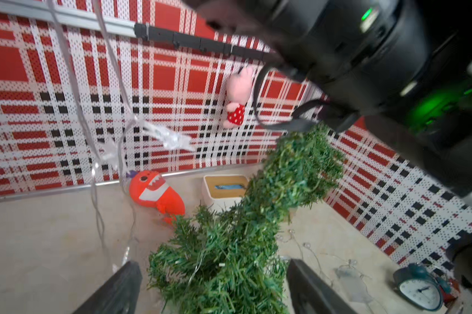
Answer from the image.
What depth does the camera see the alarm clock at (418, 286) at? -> About 49.7 cm
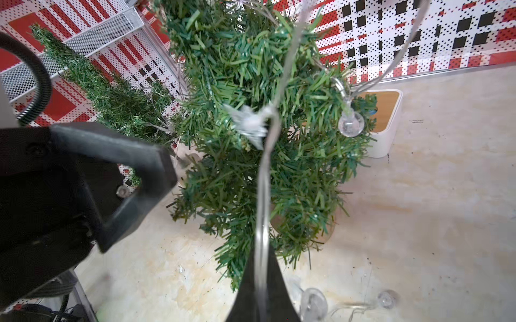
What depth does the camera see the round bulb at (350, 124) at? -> About 12.7 cm
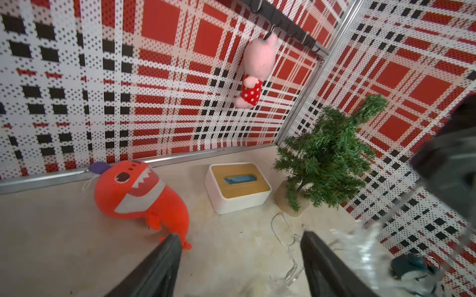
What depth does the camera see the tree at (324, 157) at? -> About 46.2 cm
